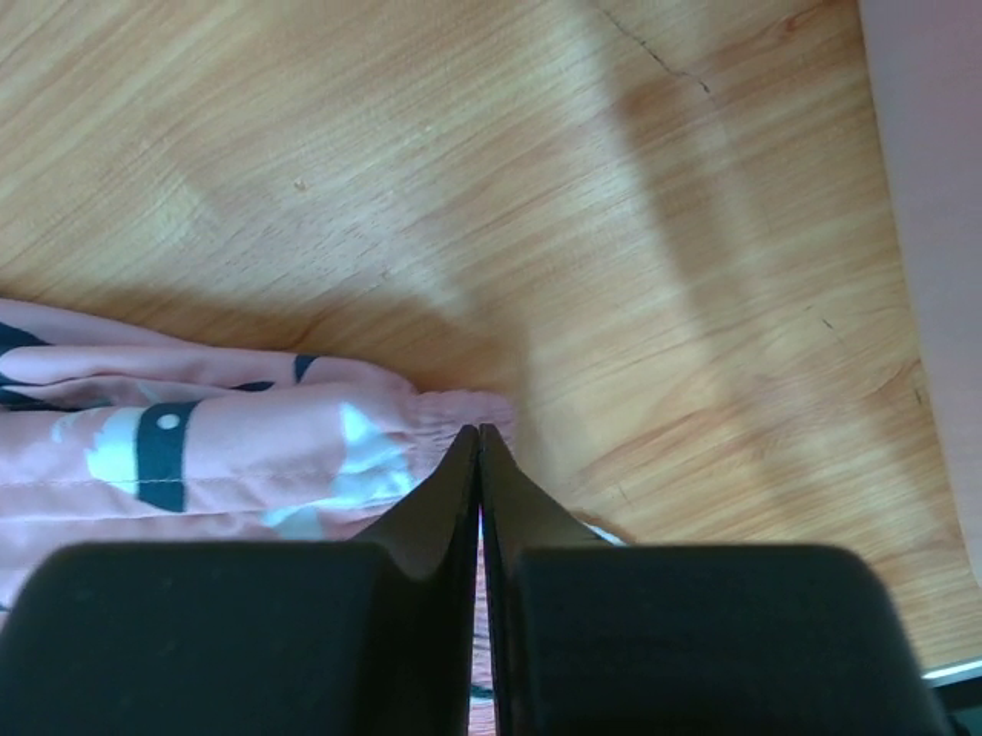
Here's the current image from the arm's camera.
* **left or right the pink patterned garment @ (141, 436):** left
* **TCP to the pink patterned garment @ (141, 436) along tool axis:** 0.8 cm
